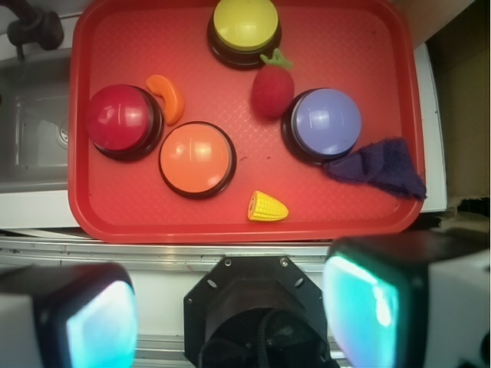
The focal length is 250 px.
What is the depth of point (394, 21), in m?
0.29
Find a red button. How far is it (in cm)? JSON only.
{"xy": [120, 116], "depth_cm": 25.9}
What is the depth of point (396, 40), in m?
0.29
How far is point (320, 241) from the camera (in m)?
0.29
